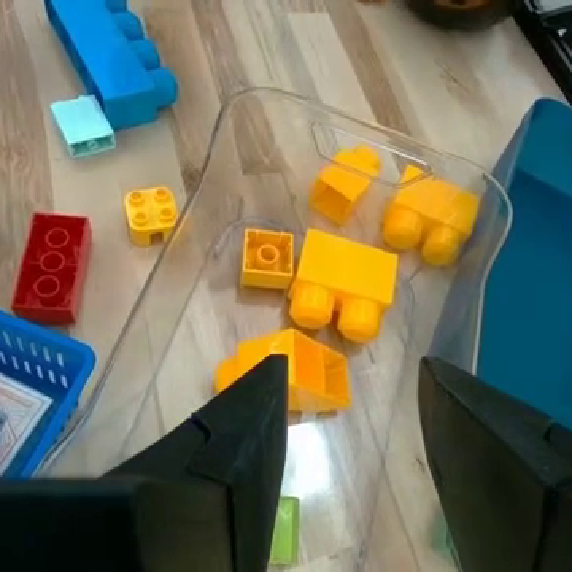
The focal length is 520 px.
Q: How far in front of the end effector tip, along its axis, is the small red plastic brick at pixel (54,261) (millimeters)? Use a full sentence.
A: Depth-wise, along the approach, the small red plastic brick at pixel (54,261) lies in front of the fingers by 196 millimeters.
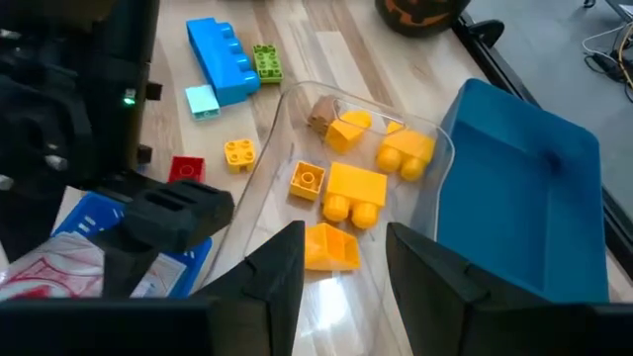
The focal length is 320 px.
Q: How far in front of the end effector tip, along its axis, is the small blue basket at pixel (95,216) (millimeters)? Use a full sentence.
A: Depth-wise, along the approach, the small blue basket at pixel (95,216) lies in front of the fingers by 147 millimeters.
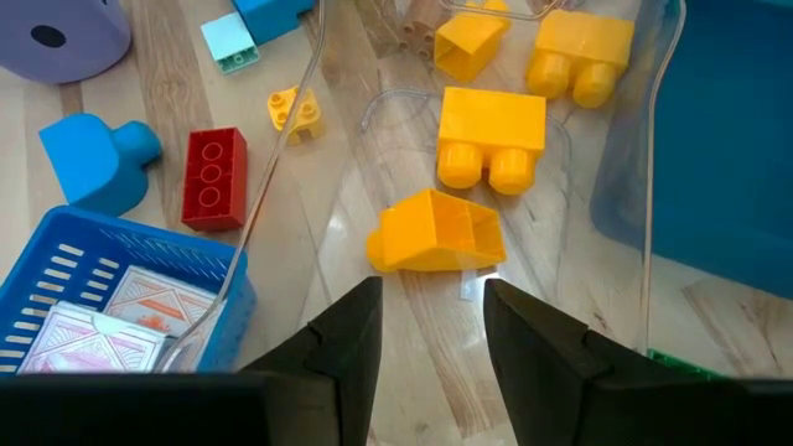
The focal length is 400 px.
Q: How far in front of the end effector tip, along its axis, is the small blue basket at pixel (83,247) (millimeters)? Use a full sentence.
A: Depth-wise, along the approach, the small blue basket at pixel (83,247) lies in front of the fingers by 110 millimeters.
